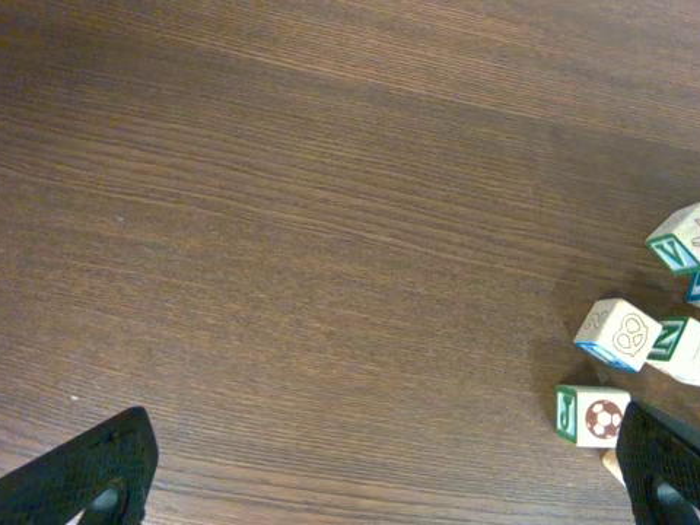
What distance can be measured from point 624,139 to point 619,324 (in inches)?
5.18

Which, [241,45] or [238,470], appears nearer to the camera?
[238,470]

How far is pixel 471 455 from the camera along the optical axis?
27.6 centimetres

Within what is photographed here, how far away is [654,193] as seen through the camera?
0.30m

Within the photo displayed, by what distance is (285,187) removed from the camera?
1.000 ft

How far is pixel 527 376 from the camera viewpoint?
282mm

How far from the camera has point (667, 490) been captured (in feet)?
0.25

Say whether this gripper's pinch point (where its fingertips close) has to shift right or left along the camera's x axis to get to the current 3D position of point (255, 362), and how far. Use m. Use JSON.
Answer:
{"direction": "left", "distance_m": 0.063}

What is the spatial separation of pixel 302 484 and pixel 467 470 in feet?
0.32

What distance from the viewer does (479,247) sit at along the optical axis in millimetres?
295

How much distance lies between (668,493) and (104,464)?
95mm

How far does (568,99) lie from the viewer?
0.31 metres

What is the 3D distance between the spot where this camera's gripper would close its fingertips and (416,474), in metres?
0.20

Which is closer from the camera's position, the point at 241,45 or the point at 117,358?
the point at 117,358

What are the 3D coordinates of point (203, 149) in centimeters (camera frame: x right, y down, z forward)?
(-9.3, -7.2, 31.0)

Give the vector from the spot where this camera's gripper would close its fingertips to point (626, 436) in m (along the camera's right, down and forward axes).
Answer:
(0.048, 0.001, -0.005)

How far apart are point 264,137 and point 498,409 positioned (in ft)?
0.73

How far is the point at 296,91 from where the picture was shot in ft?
1.03

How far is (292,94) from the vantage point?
31.4 cm

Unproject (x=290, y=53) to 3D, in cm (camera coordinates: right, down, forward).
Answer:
(-3.9, -13.9, 31.9)

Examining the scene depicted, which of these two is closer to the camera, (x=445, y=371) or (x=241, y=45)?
(x=445, y=371)

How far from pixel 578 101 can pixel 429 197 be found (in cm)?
12.4

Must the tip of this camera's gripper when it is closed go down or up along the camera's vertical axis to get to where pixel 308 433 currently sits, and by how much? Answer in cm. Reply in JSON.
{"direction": "down", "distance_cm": 6.7}

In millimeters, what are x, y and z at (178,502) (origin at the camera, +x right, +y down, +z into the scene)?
(-98, 138, 279)

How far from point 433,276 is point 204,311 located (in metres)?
0.14
